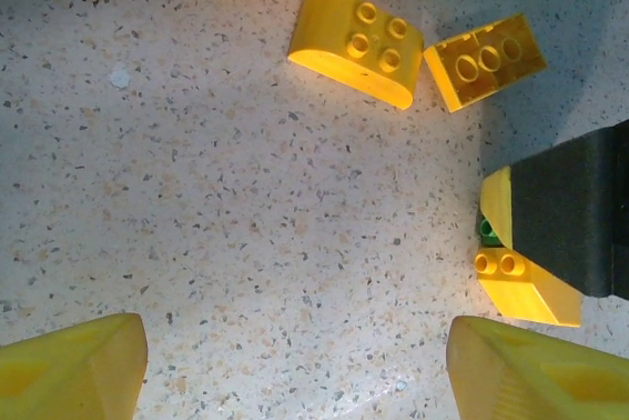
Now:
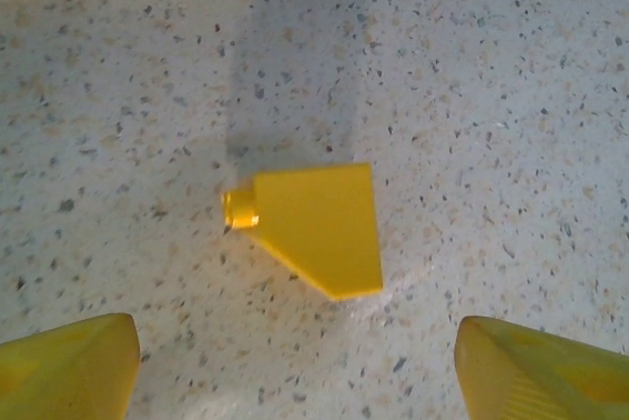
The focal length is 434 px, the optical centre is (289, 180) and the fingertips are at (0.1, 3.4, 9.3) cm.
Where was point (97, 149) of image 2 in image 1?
[415, 213]
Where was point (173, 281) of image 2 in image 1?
[441, 300]
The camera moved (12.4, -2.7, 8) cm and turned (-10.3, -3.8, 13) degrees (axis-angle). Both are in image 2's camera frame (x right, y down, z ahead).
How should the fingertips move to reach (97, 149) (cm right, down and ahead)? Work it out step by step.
In image 1: (415, 213)
Lens distortion: small
With the camera's turn undone = (415, 213) rotated by (10.3, 3.8, -13) degrees = (443, 102)
Parallax in x = 443 - 97 = 346 px
Pixels from centre = 443 - 289 = 154 px
Depth = (focal length * move right - pixels from centre * move ahead) / parallax = (434 * 12.4 - 154 * 8) / 346 = (5381.6 - 1232) / 346 = 4149.6 / 346 = 12.0 cm
Right of the camera = (x - centre x) * depth / focal length = (97 - 289) * 12.0 / 434 = -5.3 cm
Down from the camera = (y - centre y) * depth / focal length = (149 - 180) * 12.0 / 434 = -0.9 cm
From the fingertips = (right, down, depth) - fingertips = (-5.3, -0.9, 12.0) - (0.1, 3.4, 9.3) = (-5.4, -4.3, 2.7) cm
Between the fingers? no
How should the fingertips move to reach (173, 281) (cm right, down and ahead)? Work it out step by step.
In image 1: (441, 300)
Lens distortion: small
With the camera's turn undone = (441, 300) rotated by (10.3, 3.8, -13) degrees = (484, 182)
Parallax in x = 484 - 173 = 311 px
Pixels from centre = 484 - 289 = 195 px
Depth = (focal length * move right - pixels from centre * move ahead) / parallax = (434 * 12.4 - 195 * 8) / 311 = (5381.6 - 1560) / 311 = 3821.6 / 311 = 12.3 cm
Right of the camera = (x - centre x) * depth / focal length = (173 - 289) * 12.3 / 434 = -3.3 cm
Down from the camera = (y - centre y) * depth / focal length = (281 - 180) * 12.3 / 434 = 2.9 cm
From the fingertips = (right, down, depth) - fingertips = (-3.3, 2.9, 12.3) - (0.1, 3.4, 9.3) = (-3.4, -0.5, 3.0) cm
Between the fingers? no
